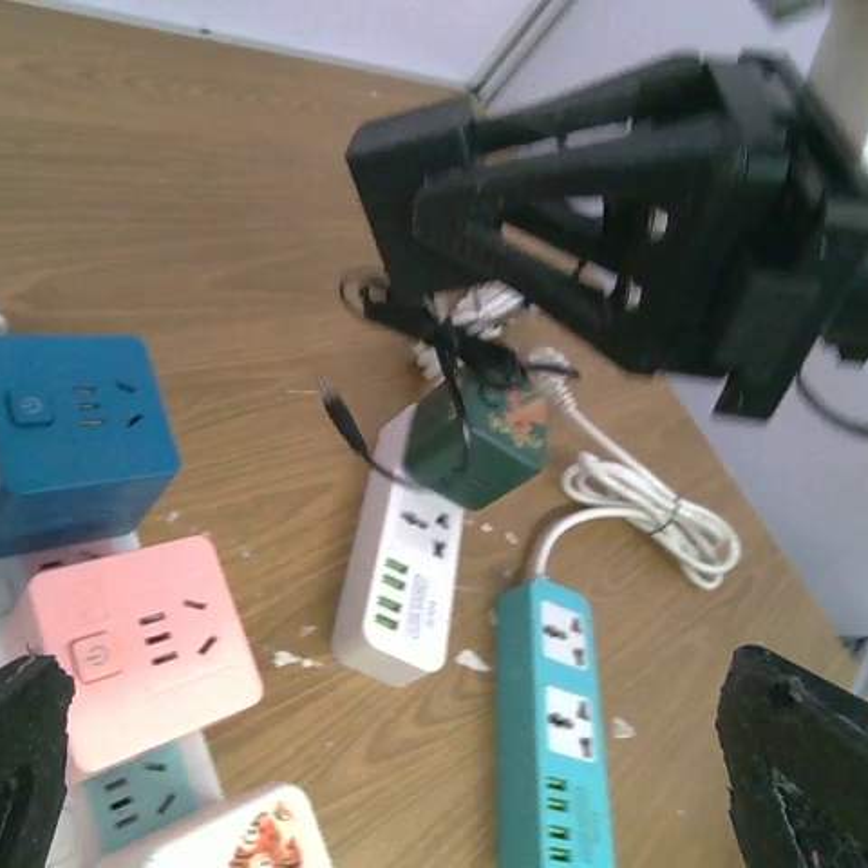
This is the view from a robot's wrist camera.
After a quarter turn clockwise, is the blue cube at 67,452 below or above the green socket cube at 509,416?
A: below
B: above
=> B
To set a block down between the blue cube at 67,452 and the green socket cube at 509,416 in the image, which side of the blue cube at 67,452 should it go on, right or left?
A: right
B: left
=> A
If a depth map placed the blue cube at 67,452 at the distance where the green socket cube at 509,416 really is, would the mapped distance for the blue cube at 67,452 be too high or too low?
A: too high
B: too low
=> A
